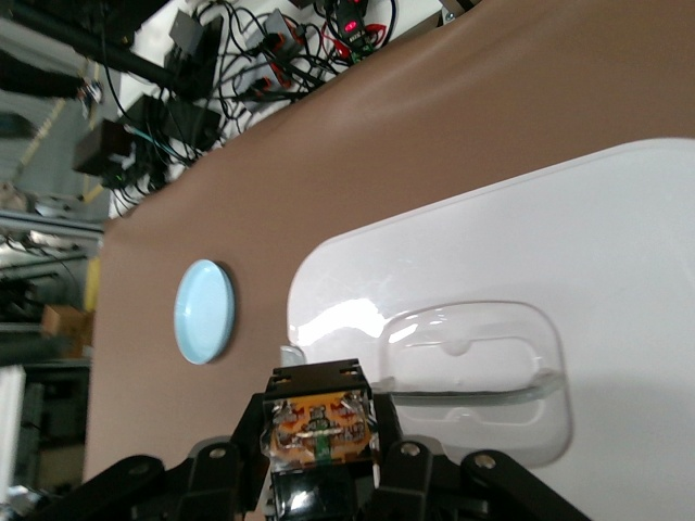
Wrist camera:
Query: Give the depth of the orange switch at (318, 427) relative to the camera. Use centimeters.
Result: 12.8 centimeters
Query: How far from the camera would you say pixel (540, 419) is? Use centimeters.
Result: 22.5 centimeters
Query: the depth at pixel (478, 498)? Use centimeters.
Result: 10.1 centimeters
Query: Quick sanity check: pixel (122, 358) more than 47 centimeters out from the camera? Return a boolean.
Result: True
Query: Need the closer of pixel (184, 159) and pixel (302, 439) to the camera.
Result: Pixel (302, 439)
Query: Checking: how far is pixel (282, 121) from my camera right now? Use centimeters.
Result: 67.7 centimeters
